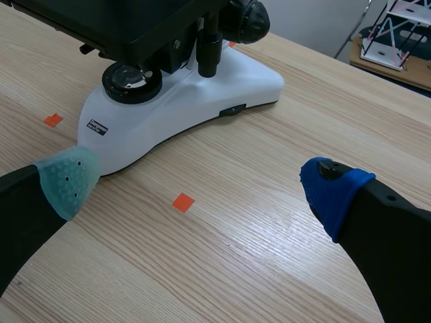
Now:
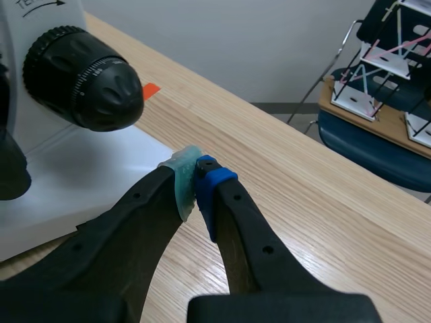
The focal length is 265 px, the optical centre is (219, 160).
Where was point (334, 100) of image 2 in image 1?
[363, 55]
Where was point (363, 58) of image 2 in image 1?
[390, 11]
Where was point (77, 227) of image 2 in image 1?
[220, 112]
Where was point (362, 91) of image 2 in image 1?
[389, 44]
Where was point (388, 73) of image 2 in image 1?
[414, 25]
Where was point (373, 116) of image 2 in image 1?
[401, 66]
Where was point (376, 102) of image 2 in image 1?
[403, 53]
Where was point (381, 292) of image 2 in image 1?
[411, 151]
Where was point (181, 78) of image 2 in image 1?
hidden
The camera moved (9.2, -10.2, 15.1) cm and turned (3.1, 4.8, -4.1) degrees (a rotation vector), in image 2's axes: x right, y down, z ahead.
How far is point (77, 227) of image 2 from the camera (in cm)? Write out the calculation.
In image 1: (220, 112)
Lens distortion: small
Corrected for the turn = (220, 112) rotated by (-3.1, -4.8, 4.1) degrees = (201, 126)
Disparity in x = 201 - 77 = 124 px
Pixels from centre = 201 - 219 = -18 px
Depth = (focal length · move right - pixels from centre · move ahead) / disparity = (265 · 9.2 - (-18) · 15.1) / 124 = (2438 - (-271.8)) / 124 = 2709.8 / 124 = 21.9 cm
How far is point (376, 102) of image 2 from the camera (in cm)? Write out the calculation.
In image 1: (403, 53)
Lens distortion: small
Corrected for the turn = (403, 53) rotated by (-3.1, -4.8, 4.1) degrees = (375, 86)
Disparity in y = 86 - 102 = -16 px
Pixels from centre = 86 - 160 = -74 px
Depth = (focal length · move down - pixels from centre · move ahead) / disparity = (265 · (-10.2) - (-74) · 15.1) / (-16) = (-2703 - (-1117.4)) / (-16) = -1585.6 / (-16) = 99.1 cm
